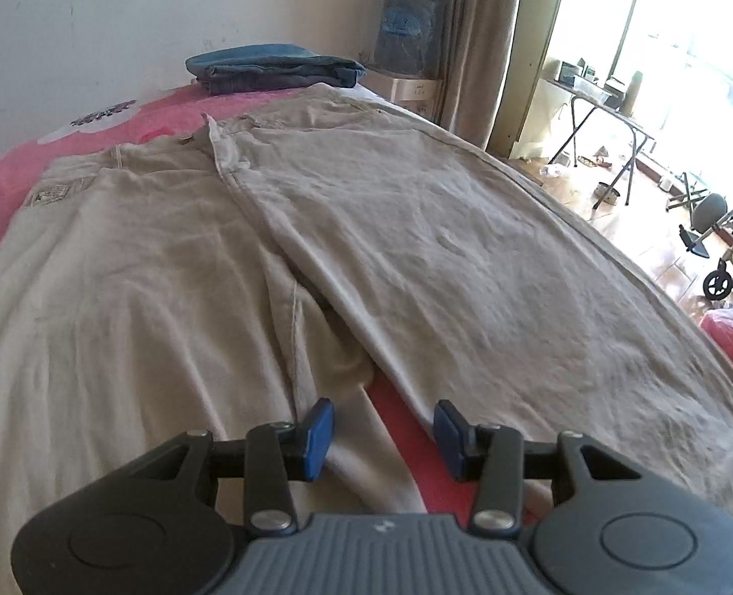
I'm wondering how far pixel [434, 208] is from the folding table at [603, 107]. Answer in m.
=> Approximately 1.610 metres
I'm wondering how far pixel [480, 379] is from pixel [598, 46]. Answer in m.
=> Approximately 2.261 metres
I'm wondering how far pixel [117, 304] is from pixel [126, 450]. Answer in m.
=> Approximately 0.086 metres
I'm wondering how far pixel [630, 332] is from pixel [608, 216]. Answer in m.
=> Approximately 1.738 metres
Which is closest to the camera between pixel [630, 332] and the folding table at [603, 107]?
=> Pixel [630, 332]
Tell me which of pixel [434, 208] and pixel [480, 379] is more distant from the lens.
=> Pixel [434, 208]
